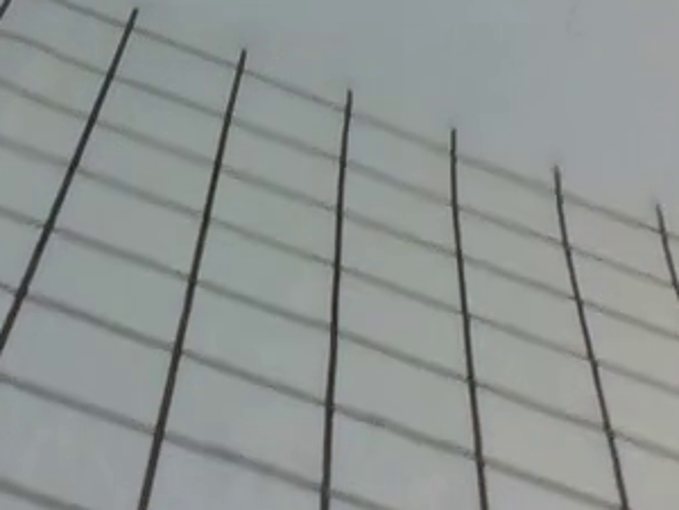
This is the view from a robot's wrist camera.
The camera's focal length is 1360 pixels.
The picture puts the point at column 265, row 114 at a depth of 50.5 centimeters.
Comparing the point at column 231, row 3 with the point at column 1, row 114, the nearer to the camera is the point at column 1, row 114.
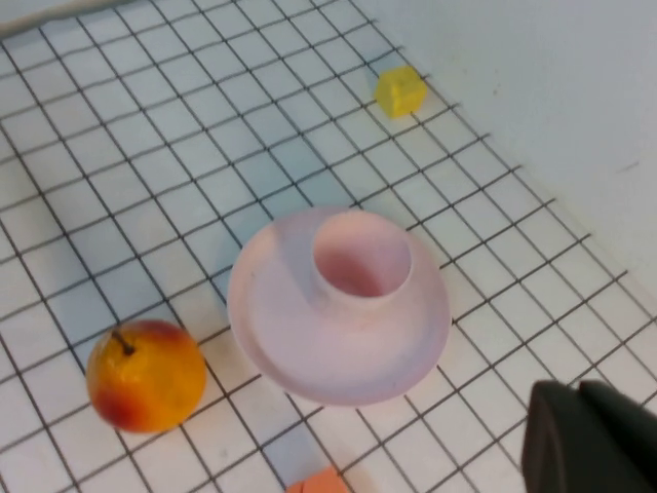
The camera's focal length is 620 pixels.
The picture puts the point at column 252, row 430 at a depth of 46.6 centimeters.
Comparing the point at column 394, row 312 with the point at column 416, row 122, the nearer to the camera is the point at column 394, row 312.
